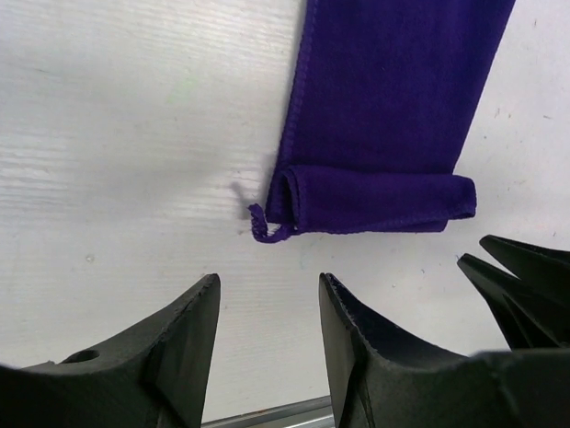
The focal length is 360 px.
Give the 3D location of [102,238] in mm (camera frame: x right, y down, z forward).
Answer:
(-100, 14, 197)

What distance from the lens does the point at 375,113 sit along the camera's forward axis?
9.04 inches

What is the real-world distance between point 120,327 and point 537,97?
14.00 inches

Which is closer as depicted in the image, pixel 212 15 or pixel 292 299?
pixel 212 15

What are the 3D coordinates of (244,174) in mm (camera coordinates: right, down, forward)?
(-24, -24, 215)

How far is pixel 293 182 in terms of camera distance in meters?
0.204

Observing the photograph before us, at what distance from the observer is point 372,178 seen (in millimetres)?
234

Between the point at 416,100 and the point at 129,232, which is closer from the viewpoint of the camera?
the point at 129,232

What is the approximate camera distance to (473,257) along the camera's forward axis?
0.211 m

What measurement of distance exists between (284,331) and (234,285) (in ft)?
0.206

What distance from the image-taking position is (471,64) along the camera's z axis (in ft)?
0.801

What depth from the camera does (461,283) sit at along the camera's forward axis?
1.117 feet

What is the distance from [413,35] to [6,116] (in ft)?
0.729

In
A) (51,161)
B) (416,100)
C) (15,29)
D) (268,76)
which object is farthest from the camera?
(416,100)

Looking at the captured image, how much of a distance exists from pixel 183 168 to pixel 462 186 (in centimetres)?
19.5

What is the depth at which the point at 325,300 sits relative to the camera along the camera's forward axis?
12.5cm

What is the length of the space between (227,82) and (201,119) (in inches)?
0.94

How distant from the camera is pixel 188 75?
18.4 centimetres

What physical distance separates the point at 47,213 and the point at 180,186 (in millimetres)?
67

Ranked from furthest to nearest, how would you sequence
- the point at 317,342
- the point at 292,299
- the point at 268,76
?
1. the point at 317,342
2. the point at 292,299
3. the point at 268,76

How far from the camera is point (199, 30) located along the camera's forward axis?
179 mm

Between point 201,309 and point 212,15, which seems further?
point 212,15

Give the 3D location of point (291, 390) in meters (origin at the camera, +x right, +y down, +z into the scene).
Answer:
(0.006, 0.151, 0.303)
